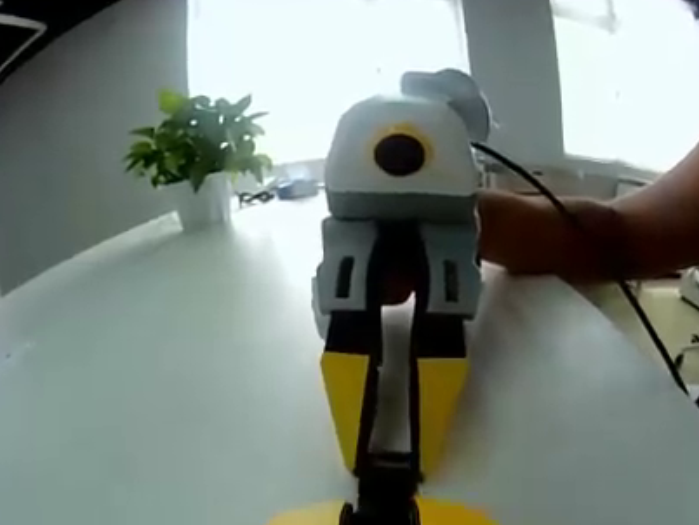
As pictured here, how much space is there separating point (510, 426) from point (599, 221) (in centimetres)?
25.1

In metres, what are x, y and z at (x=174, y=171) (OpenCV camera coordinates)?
(-0.369, -0.208, 0.711)

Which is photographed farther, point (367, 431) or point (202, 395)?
point (202, 395)

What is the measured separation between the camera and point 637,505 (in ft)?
0.287

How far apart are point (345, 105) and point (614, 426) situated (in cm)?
230.6

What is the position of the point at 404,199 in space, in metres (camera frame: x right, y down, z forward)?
(0.027, -0.032, 0.181)

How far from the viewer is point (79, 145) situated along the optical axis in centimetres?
206.5

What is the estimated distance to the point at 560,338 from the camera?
21.8cm

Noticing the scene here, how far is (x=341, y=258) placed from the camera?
18.8 cm

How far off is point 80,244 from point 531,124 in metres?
3.224

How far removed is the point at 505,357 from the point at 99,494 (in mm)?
241

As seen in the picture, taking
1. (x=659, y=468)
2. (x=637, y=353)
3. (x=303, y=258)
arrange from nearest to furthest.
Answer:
(x=659, y=468) → (x=637, y=353) → (x=303, y=258)

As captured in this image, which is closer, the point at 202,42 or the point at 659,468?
the point at 659,468

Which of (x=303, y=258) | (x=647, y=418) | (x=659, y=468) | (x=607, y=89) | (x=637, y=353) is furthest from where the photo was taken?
(x=607, y=89)

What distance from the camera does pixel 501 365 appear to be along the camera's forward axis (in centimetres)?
19.8

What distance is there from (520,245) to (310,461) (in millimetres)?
257

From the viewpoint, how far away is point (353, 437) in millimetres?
134

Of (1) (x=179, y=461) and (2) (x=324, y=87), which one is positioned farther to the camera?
(2) (x=324, y=87)

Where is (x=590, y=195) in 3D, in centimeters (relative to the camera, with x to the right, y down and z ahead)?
(156.1, -51.6, 204.2)

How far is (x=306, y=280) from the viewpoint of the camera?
1.228 feet

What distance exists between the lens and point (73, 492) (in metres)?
0.120

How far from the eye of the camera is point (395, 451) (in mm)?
145

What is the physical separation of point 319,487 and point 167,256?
0.576 m
